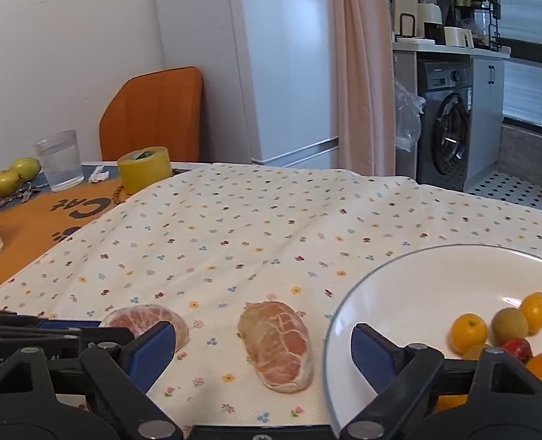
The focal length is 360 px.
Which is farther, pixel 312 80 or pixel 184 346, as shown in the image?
pixel 312 80

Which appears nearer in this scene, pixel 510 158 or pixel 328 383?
pixel 328 383

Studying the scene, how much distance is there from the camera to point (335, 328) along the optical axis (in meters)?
0.183

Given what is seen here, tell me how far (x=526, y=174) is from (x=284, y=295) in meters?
2.653

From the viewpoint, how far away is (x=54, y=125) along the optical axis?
3.499 feet

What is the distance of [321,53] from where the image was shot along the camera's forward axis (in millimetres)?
1030

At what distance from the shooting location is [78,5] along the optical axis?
96.4 centimetres

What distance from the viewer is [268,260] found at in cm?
31.1

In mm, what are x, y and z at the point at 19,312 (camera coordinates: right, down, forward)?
(-236, 84, 265)

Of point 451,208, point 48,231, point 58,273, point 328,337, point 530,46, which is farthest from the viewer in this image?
point 530,46

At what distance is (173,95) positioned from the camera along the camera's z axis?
1.056m

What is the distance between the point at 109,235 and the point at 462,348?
1.126ft

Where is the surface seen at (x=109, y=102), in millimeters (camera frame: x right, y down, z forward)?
(-595, -444, 1174)

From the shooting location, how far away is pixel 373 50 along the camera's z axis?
1.067 meters

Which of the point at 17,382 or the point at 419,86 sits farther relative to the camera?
the point at 419,86

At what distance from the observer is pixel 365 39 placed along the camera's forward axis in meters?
1.038

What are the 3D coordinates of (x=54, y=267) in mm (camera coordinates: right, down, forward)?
(-234, 48, 331)

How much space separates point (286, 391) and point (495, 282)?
0.542 feet

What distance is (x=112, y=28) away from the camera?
107.7 centimetres

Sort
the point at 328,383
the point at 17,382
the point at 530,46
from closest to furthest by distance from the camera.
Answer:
the point at 17,382
the point at 328,383
the point at 530,46

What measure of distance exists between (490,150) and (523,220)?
2.247 meters

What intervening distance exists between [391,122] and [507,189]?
1.409m

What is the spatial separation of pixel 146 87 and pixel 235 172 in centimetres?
82.5
